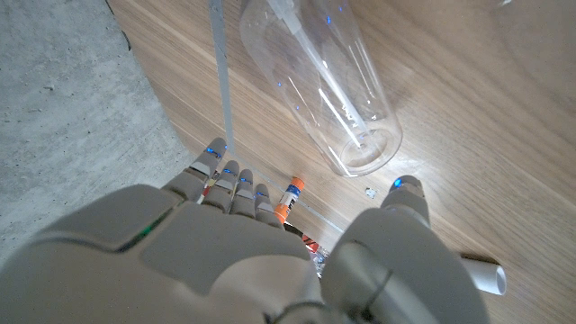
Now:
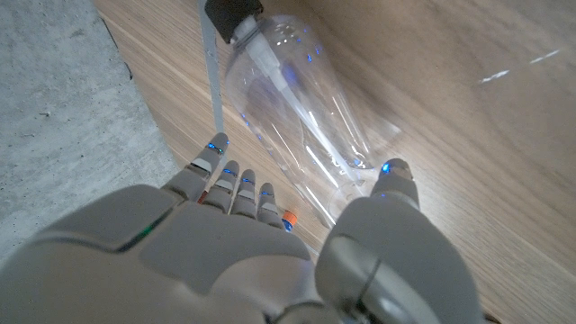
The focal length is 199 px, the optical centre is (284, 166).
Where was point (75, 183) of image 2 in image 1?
[85, 160]
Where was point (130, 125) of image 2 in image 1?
[133, 100]
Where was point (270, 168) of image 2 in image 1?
[277, 133]
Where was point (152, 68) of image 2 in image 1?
[152, 34]
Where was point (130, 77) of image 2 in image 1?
[129, 48]
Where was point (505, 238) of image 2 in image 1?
[511, 175]
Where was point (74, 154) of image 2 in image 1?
[81, 130]
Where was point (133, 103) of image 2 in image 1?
[134, 77]
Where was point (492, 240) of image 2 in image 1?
[498, 180]
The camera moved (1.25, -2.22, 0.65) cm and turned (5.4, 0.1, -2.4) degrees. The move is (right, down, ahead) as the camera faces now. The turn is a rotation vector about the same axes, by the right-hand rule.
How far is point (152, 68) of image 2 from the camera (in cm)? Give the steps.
Same point in image 1: (152, 34)
Lens distortion: small, but non-square pixels can throw off triangulation
Estimated depth ≈ 30.9 cm
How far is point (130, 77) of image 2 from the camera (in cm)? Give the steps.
Same point in image 1: (129, 48)
Lens distortion: small, but non-square pixels can throw off triangulation
Estimated depth ≈ 38.5 cm
